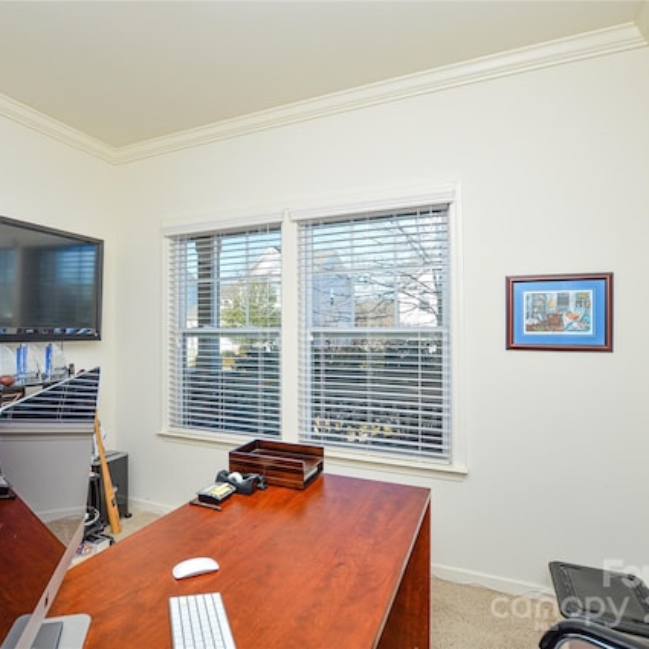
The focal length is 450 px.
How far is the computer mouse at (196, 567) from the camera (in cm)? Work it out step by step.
Edges: (171, 573), (218, 562)
Physical size ~ 12.6 cm
Apparent size = sqrt((218 - 171)**2 + (573 - 562)**2) = 48 px
Distance from the camera = focal length * physical size / apparent size = 450 * 12.6 / 48 = 118.1 cm
